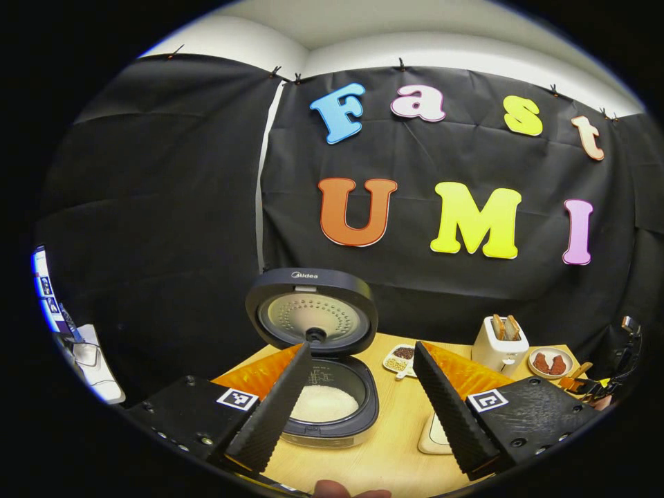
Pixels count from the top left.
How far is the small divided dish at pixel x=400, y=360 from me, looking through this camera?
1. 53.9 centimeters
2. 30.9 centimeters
1
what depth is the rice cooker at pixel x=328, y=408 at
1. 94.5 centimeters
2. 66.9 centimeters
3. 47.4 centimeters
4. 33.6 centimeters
4
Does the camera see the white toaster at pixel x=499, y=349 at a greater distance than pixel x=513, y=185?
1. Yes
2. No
2
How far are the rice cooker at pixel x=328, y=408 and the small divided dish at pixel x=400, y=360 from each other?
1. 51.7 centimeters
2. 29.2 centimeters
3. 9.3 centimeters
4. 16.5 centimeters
2
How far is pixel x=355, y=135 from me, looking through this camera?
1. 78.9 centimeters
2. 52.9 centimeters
1
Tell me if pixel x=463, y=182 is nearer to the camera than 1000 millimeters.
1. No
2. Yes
2
